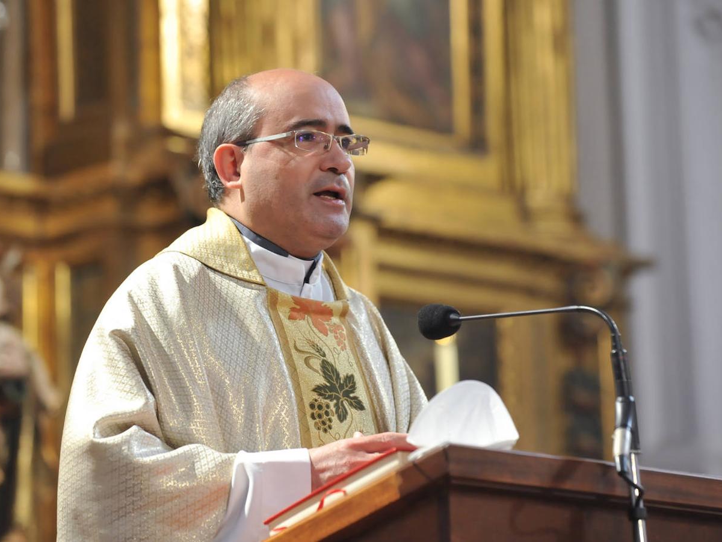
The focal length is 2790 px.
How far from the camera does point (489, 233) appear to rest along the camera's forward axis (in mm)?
15106

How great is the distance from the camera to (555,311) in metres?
4.59

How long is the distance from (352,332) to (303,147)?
0.54 metres

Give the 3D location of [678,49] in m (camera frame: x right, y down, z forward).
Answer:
(2.22, -1.55, 19.51)

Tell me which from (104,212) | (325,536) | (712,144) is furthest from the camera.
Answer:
(712,144)

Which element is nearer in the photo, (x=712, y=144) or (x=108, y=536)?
(x=108, y=536)

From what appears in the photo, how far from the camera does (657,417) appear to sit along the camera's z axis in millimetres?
18429

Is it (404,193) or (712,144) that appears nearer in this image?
(404,193)

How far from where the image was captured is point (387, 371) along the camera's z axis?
627 centimetres

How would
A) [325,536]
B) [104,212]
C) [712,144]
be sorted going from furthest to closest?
[712,144] → [104,212] → [325,536]

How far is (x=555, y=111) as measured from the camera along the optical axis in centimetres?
1656

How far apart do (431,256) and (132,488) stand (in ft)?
32.9

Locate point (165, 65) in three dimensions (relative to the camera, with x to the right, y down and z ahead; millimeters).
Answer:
(-878, -919, 12528)

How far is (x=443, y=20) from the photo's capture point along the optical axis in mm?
16014

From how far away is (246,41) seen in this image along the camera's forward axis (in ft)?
42.6

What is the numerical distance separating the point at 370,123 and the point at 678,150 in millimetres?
5067

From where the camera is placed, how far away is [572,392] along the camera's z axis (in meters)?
15.3

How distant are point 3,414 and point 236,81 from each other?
5415mm

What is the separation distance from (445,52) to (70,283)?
4.29m

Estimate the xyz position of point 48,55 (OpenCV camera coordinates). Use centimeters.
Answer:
(-145, -100, 1300)

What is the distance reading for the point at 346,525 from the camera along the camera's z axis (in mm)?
4156

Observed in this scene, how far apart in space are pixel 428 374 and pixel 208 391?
30.2 feet

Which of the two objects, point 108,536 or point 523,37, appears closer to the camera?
point 108,536
